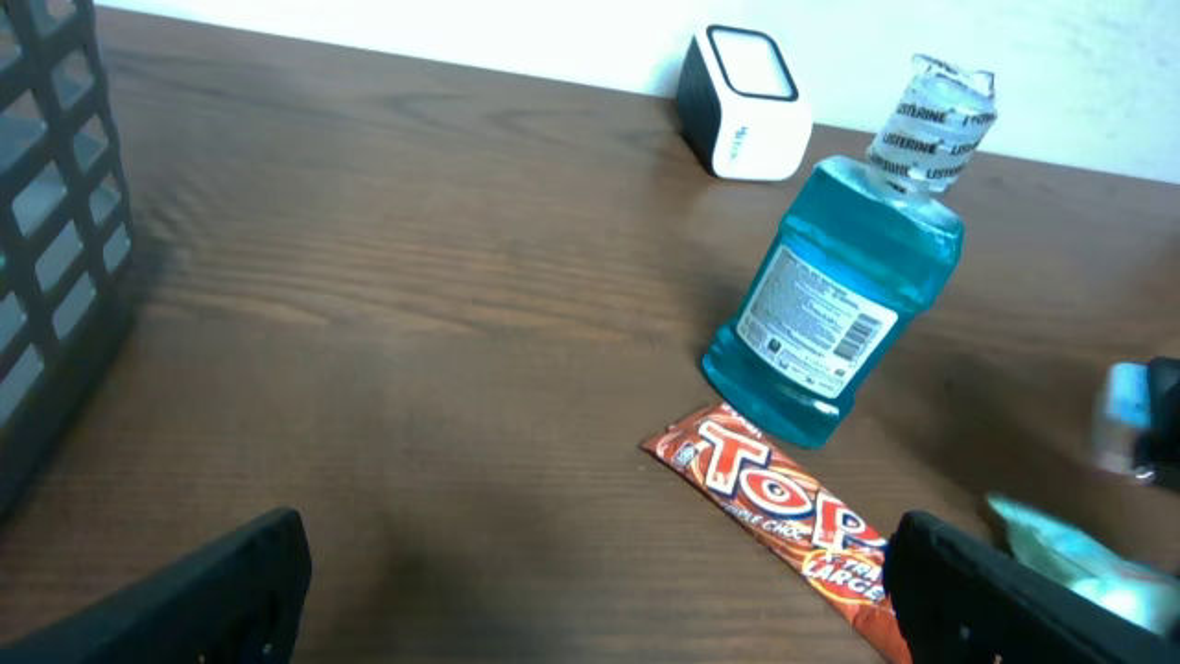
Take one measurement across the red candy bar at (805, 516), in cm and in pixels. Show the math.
Actual span ≈ 3.5 cm
Opposite edges: (775, 552), (827, 492)
Span in the image = √((827 - 775)² + (552 - 492)²) = 79 px
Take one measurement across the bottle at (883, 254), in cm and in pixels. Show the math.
Actual span ≈ 6.8 cm
Opposite edges: (795, 199), (940, 291)
Span in the image = √((940 - 795)² + (291 - 199)²) = 172 px
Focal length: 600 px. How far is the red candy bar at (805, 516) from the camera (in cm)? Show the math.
Depth = focal length × actual span / span in the image = 600 × 3.5 / 79 = 26.6 cm
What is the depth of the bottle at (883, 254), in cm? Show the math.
Depth = focal length × actual span / span in the image = 600 × 6.8 / 172 = 23.7 cm
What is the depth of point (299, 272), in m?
0.317
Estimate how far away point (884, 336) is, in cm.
25.6
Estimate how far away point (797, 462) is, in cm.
29.9
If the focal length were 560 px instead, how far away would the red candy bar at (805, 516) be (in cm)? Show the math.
Depth = focal length × actual span / span in the image = 560 × 3.5 / 79 = 24.8 cm
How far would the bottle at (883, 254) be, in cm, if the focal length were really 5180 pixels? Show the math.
Depth = focal length × actual span / span in the image = 5180 × 6.8 / 172 = 204.8 cm
